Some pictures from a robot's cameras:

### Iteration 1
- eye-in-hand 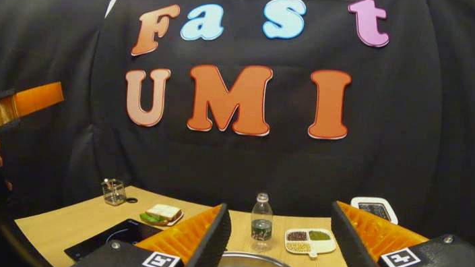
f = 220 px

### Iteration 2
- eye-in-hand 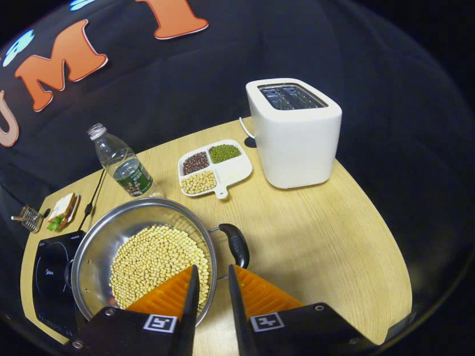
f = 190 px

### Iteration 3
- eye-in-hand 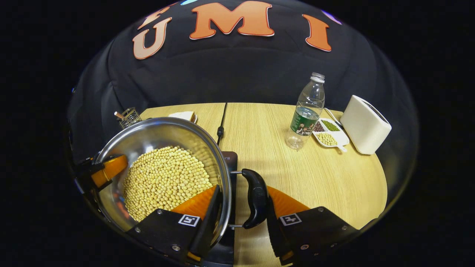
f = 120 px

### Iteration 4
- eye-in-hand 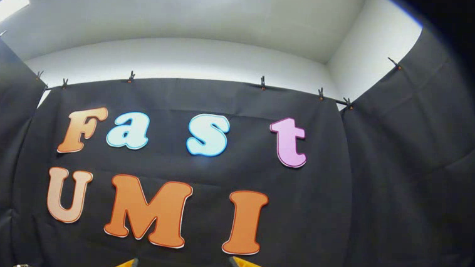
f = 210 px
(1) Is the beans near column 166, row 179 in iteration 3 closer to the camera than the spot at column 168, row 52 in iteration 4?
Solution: yes
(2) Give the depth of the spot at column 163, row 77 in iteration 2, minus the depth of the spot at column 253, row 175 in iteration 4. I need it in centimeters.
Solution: -37.3 cm
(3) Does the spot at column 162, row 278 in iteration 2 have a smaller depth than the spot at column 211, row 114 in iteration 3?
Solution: yes
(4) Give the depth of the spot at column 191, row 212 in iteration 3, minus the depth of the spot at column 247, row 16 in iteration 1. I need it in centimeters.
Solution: -71.9 cm
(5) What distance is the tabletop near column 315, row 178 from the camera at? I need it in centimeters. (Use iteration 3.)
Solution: approx. 22.3 cm
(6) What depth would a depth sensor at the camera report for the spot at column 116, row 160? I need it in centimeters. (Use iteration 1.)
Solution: approx. 100.5 cm
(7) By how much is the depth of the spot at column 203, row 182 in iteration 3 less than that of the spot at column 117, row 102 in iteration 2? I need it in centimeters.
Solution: 26.7 cm
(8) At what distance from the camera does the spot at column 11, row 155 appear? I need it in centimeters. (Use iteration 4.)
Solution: approx. 50.4 cm
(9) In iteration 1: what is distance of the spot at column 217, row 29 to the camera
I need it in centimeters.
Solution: approx. 82.6 cm
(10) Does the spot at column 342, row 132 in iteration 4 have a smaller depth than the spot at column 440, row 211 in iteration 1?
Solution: no
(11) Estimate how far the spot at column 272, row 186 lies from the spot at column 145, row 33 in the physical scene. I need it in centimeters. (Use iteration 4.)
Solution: approx. 276.0 cm
